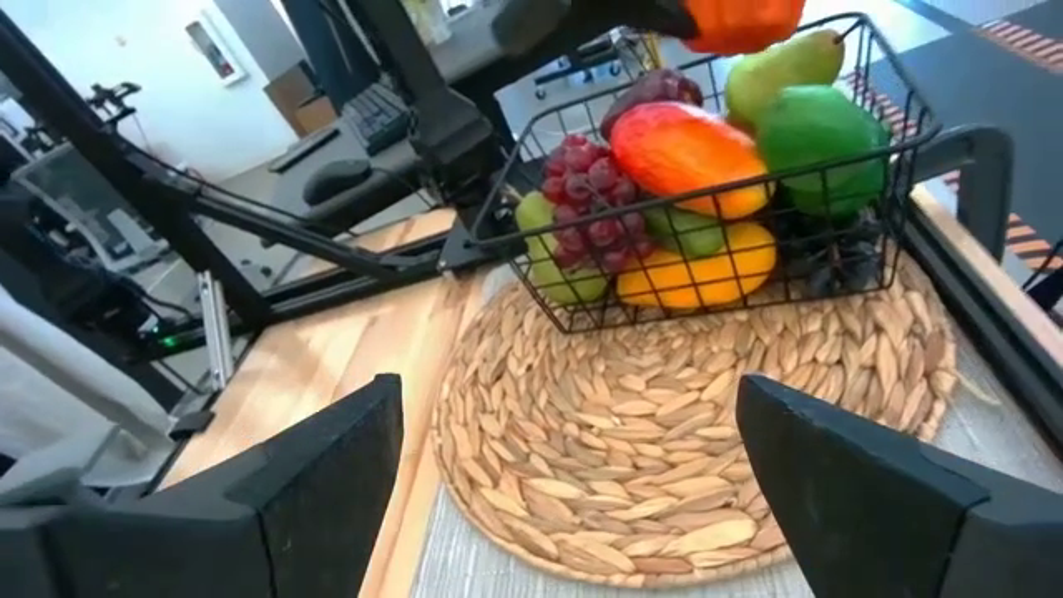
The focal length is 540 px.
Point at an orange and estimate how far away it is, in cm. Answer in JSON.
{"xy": [698, 263], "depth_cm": 36.5}
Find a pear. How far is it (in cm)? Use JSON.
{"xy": [793, 68], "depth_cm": 36.5}
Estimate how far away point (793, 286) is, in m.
0.394
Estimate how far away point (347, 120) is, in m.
1.064
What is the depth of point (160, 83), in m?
4.628
